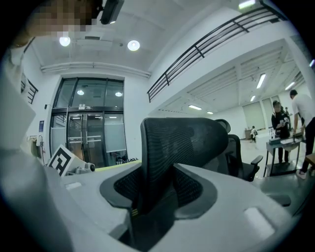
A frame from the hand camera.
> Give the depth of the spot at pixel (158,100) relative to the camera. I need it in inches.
around 121.3 inches
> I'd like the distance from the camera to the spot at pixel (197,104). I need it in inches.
around 148.2 inches
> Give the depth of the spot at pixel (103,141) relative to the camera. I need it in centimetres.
around 281.7 centimetres
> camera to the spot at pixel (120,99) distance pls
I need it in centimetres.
around 348.5 centimetres
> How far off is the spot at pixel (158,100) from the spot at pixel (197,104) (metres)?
around 2.271 metres
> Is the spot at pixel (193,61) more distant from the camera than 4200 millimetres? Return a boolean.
false
